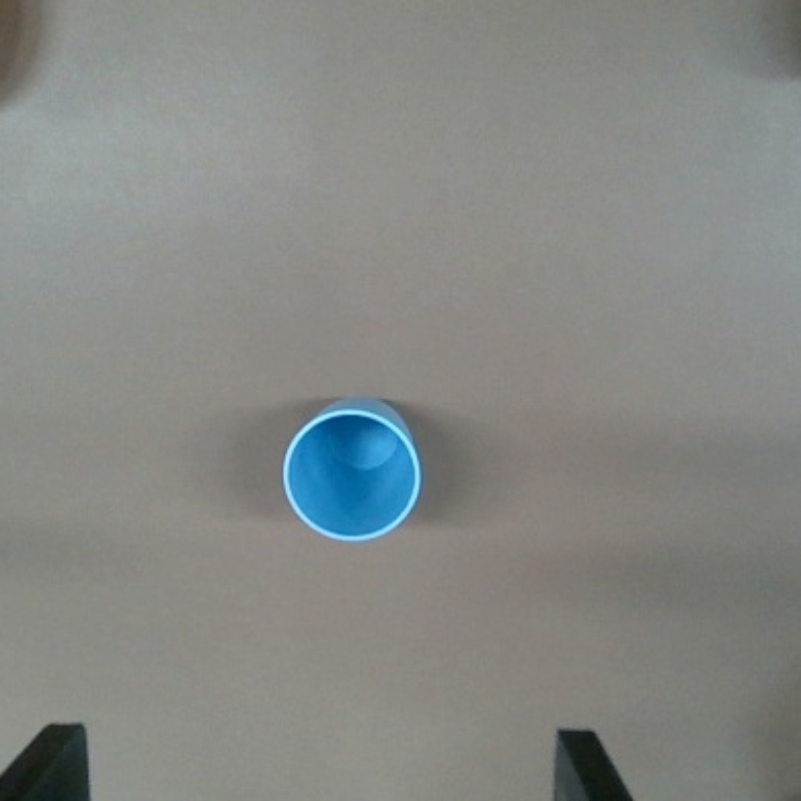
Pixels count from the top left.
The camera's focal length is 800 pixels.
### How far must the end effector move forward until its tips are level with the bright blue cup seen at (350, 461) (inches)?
around 15.8 inches

